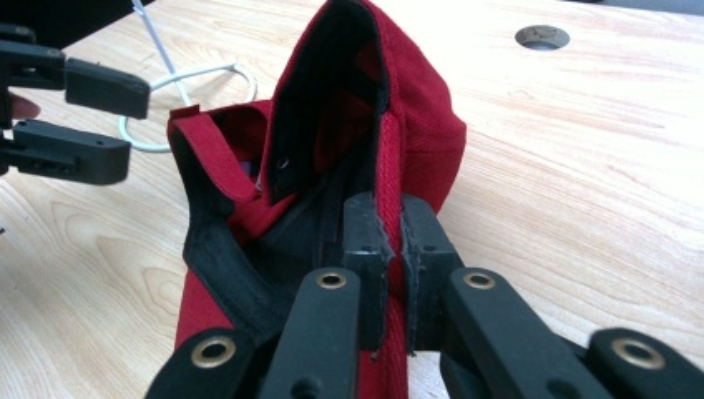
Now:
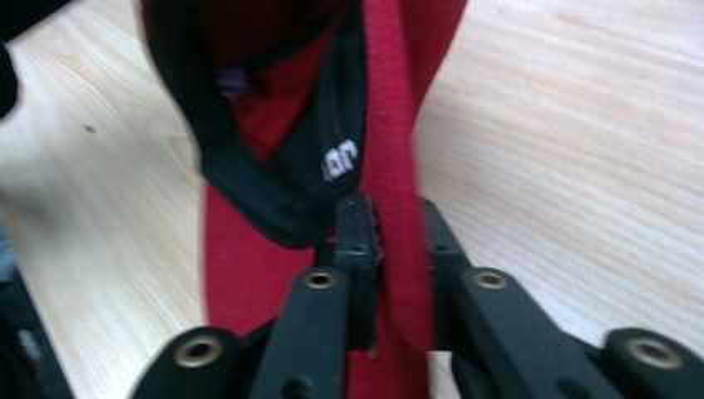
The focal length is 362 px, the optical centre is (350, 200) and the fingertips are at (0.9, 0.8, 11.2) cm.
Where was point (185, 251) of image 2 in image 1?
[112, 365]
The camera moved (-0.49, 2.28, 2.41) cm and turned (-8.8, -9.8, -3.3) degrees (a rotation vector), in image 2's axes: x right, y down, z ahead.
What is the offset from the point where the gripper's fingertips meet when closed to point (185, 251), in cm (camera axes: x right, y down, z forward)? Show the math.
In image 1: (112, 365)
Lens distortion: small
Corrected for the turn = (112, 365) rotated by (8.8, 9.8, 3.3) degrees = (195, 280)
Disparity in y = 280 - 251 = 29 px
Pixels from centre = 280 - 200 = 80 px
Depth = (focal length * move down - pixels from centre * move ahead) / disparity = (362 * 2.28 - 80 * 2.41) / 29 = (825.36 - 192.8) / 29 = 632.56 / 29 = 21.8 cm
Right of the camera = (x - centre x) * depth / focal length = (185 - 350) * 21.8 / 362 = -9.9 cm
Down from the camera = (y - centre y) * depth / focal length = (251 - 200) * 21.8 / 362 = 3.1 cm
From the fingertips = (right, down, depth) - fingertips = (-9.9, 3.1, 21.8) - (0.9, 0.8, 11.2) = (-10.8, 2.3, 10.6) cm
Would closing now pinch that exact spot? no
